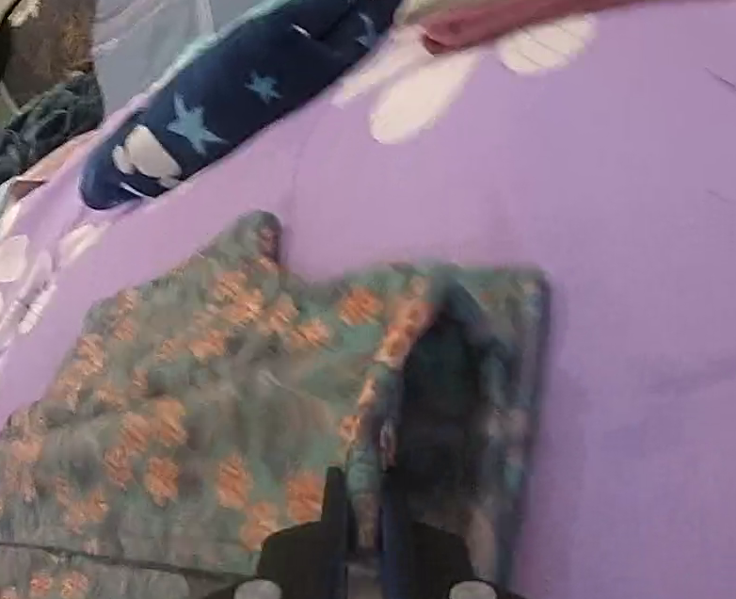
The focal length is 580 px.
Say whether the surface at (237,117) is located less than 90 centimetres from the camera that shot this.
yes
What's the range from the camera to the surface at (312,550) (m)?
0.089 metres
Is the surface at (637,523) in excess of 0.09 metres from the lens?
yes
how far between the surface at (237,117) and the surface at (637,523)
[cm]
41.6 centimetres
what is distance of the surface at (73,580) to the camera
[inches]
8.6 inches
